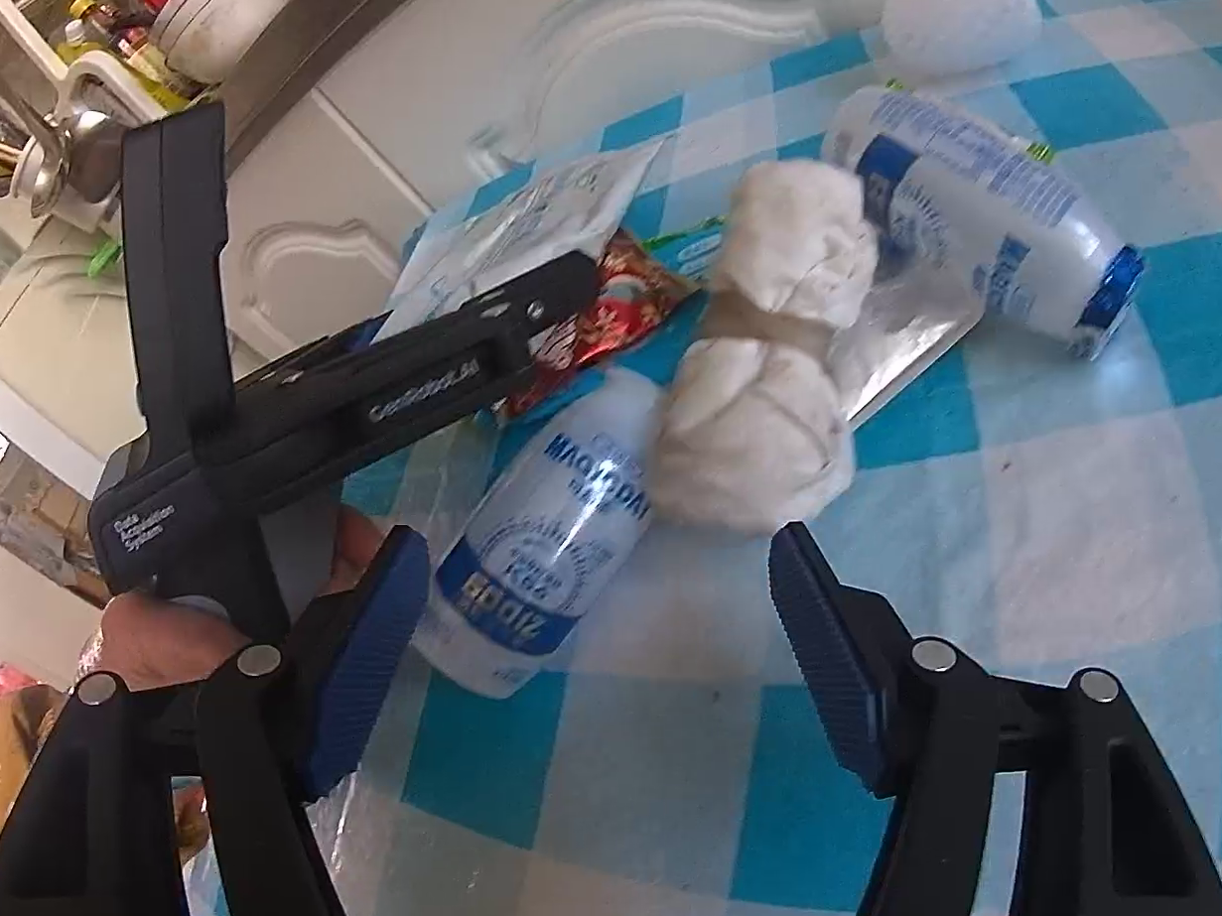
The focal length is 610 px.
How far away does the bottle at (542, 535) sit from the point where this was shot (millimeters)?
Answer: About 151 mm.
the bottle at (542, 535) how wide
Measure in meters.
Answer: About 0.042 m.
